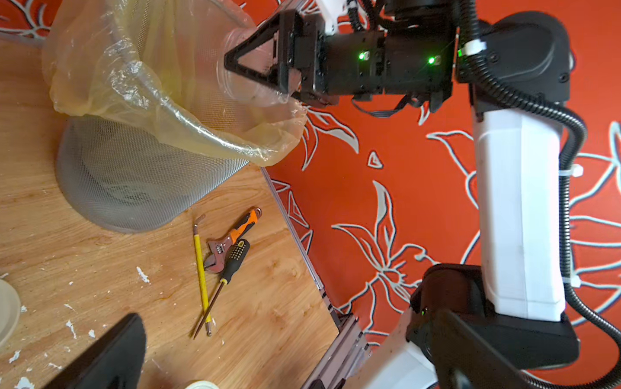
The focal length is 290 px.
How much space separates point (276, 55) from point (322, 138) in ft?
1.691

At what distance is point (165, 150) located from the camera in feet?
1.015

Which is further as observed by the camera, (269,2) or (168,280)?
(269,2)

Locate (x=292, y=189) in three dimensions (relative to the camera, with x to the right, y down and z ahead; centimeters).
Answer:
(-5.5, -1.7, 85.4)

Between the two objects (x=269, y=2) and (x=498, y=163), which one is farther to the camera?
(x=269, y=2)

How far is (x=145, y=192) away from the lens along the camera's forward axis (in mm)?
390

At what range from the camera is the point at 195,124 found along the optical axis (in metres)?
0.264

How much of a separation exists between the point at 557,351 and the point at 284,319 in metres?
0.451

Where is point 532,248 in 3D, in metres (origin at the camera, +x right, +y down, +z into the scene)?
(0.189, 0.042, 0.276)

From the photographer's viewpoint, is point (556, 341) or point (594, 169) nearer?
point (556, 341)

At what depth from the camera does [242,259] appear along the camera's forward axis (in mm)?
585

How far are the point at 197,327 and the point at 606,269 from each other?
2.277 ft

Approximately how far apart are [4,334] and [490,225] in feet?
1.633

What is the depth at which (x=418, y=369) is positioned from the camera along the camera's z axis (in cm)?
38.3

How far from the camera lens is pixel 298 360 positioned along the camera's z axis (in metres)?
0.616

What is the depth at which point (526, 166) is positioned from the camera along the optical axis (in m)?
0.257

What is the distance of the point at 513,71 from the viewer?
239 mm

